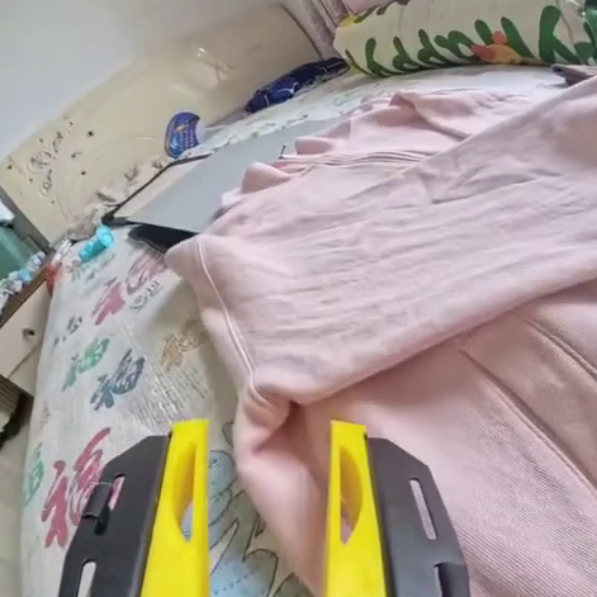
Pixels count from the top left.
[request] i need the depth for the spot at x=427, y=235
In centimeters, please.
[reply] It's 36.2 cm away.
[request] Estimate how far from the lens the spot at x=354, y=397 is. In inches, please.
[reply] Its depth is about 10.0 in.
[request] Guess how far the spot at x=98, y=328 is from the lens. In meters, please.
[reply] The depth is 0.733 m.
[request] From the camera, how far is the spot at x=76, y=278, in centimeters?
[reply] Roughly 130.5 cm.
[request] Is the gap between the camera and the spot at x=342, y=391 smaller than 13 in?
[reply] Yes
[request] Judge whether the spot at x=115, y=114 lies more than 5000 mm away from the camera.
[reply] No
